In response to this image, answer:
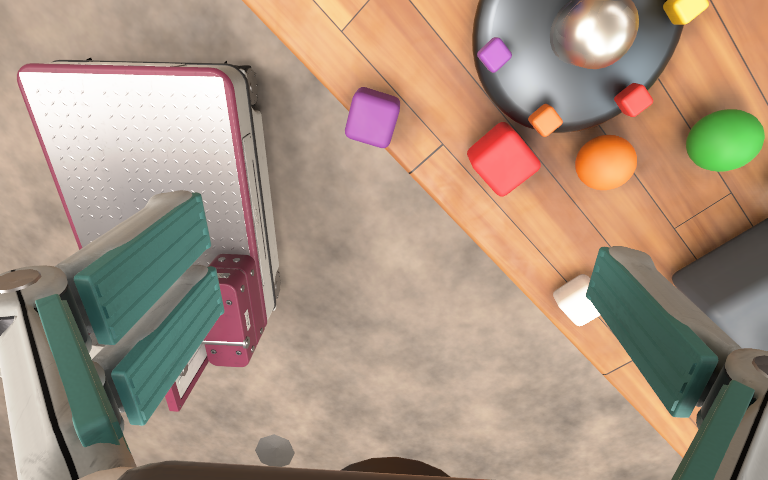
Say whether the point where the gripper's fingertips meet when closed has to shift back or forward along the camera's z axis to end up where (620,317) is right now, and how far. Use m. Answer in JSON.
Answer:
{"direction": "back", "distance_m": 0.019}

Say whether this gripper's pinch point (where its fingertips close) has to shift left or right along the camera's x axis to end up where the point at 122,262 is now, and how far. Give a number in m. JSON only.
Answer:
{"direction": "left", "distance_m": 0.063}

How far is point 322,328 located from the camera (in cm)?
161.9

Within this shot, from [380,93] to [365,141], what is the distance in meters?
0.055

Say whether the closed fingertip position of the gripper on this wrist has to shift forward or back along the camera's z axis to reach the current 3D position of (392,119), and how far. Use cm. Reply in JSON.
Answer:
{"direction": "forward", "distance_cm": 29.0}

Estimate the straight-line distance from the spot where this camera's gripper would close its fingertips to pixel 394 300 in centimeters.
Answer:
142.4

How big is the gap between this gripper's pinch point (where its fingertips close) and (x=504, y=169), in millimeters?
335

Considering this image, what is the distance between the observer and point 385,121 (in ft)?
1.387

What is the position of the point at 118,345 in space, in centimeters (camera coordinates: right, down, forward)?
(-6.5, 2.6, 10.2)

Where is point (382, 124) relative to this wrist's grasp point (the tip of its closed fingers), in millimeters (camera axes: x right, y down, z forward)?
(-7, -126, 292)

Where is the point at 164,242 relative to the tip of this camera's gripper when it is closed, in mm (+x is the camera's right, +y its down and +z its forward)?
(-61, -7, -27)

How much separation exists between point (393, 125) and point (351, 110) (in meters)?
0.045

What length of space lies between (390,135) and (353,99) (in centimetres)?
5.2

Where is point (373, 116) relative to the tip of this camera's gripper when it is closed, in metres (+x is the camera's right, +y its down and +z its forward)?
(-0.016, -0.133, 0.289)

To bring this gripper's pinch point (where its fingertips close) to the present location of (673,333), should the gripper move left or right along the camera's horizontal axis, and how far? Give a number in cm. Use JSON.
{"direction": "right", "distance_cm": 6.0}

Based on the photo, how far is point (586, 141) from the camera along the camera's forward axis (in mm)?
471

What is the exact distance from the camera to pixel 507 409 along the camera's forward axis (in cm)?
177.4

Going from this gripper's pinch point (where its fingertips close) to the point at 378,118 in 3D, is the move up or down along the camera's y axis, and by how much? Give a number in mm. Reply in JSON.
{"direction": "up", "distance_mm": 131}

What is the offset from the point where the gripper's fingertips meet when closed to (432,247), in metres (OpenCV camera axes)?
(0.163, 0.019, 1.295)

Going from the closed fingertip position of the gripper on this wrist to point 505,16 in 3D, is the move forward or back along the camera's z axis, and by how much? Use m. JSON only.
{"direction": "forward", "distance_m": 0.260}
